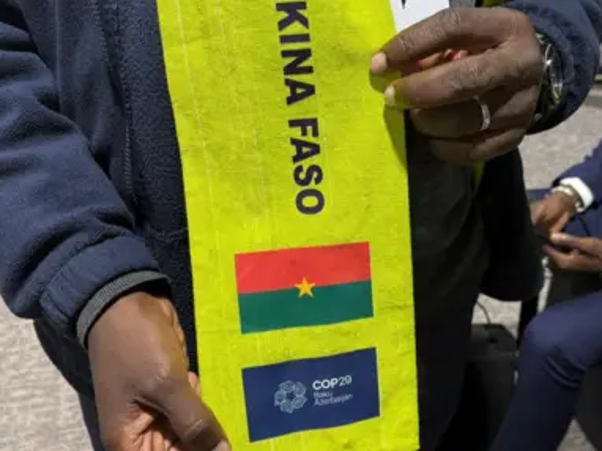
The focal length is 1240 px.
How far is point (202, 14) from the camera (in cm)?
99.2
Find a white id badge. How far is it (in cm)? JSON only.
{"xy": [419, 3], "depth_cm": 105.4}
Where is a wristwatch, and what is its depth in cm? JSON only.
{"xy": [549, 79], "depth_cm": 109.2}
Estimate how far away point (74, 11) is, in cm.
100.9
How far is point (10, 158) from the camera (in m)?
1.010
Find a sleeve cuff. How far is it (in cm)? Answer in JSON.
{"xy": [568, 55], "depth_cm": 111.1}
